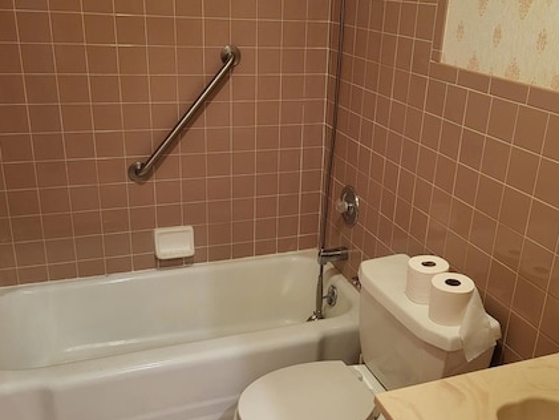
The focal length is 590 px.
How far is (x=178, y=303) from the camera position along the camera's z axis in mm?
2607

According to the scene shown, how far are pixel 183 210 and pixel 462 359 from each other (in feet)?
4.71

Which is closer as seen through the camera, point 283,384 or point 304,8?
point 283,384

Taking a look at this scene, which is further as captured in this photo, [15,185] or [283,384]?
[15,185]

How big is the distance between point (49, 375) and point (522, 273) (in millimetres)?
1473

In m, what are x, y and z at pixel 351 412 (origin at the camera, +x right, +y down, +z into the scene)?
(0.20, 0.58, 1.65)

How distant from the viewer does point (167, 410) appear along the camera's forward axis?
2077 millimetres

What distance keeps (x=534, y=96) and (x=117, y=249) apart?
1.78m

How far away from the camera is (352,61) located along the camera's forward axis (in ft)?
7.46

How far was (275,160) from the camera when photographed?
258cm

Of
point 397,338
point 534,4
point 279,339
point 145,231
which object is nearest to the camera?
point 534,4

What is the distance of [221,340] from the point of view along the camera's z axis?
6.89 ft

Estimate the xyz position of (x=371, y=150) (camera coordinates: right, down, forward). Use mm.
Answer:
(342, -220, 2181)

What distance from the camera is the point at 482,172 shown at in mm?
1559

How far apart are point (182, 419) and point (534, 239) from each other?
1374 millimetres

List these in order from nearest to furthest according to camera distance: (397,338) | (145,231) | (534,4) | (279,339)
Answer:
(534,4), (397,338), (279,339), (145,231)

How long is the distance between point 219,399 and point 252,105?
45.9 inches

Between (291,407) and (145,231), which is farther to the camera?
(145,231)

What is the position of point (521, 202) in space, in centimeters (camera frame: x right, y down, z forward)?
(60, -2, 142)

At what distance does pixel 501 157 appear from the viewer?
4.87 feet

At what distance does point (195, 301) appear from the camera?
8.60ft

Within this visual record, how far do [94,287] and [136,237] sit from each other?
10.3 inches

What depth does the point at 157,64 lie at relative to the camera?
2299 millimetres
